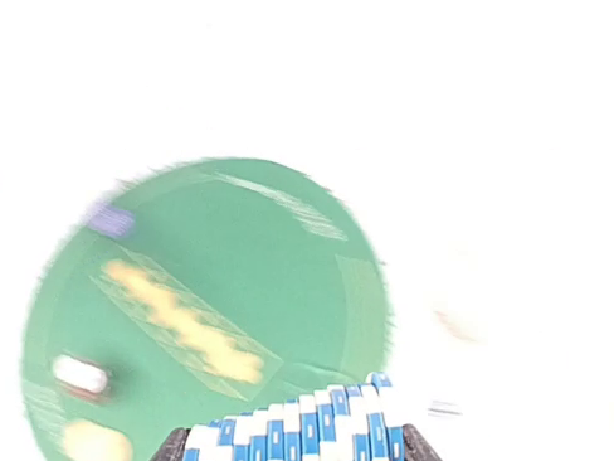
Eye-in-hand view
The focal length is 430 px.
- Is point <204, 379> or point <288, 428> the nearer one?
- Point <288, 428>
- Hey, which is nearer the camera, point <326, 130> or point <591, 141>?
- Point <591, 141>
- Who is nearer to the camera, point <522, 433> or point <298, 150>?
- Point <522, 433>
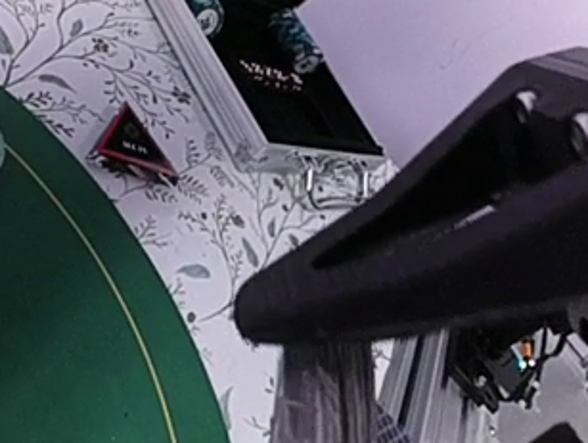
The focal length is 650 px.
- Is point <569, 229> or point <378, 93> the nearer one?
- Point <569, 229>
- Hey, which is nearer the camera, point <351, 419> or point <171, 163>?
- Point <351, 419>
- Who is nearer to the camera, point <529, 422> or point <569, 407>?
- Point <529, 422>
